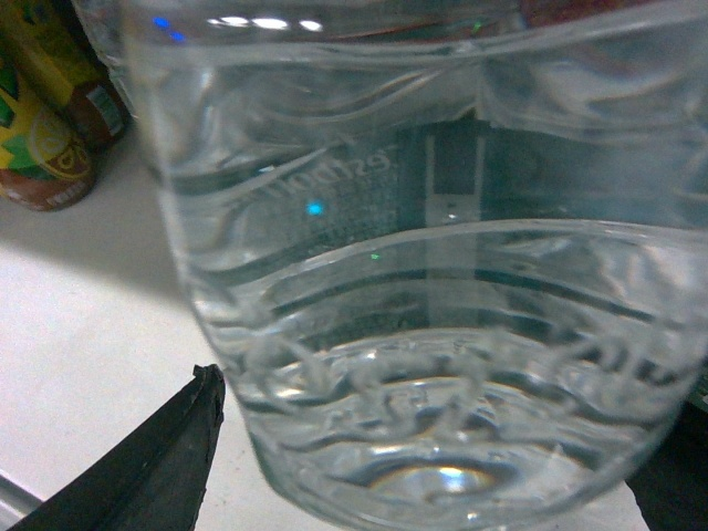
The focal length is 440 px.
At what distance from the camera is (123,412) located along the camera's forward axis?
213 mm

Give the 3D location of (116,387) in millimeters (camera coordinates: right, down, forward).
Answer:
(-124, 57, 222)

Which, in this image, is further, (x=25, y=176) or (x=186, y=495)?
(x=25, y=176)

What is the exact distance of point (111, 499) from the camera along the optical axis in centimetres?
6.2

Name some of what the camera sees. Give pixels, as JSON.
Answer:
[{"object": "bottle", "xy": [420, 277]}]

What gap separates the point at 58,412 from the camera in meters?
0.22

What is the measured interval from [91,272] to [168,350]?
0.09 meters

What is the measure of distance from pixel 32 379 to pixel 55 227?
123 mm

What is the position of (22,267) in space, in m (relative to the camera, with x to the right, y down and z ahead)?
(-0.222, -0.005, 0.287)

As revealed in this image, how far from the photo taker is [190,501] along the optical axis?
0.273 feet

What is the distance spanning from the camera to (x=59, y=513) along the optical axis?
2.32 inches

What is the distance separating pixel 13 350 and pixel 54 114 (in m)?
0.16

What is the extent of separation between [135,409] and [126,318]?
59 millimetres

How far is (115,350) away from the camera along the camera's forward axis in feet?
0.78

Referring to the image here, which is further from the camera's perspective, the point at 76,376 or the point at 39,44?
the point at 39,44

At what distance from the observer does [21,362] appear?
0.24m

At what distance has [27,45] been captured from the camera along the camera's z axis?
0.908ft
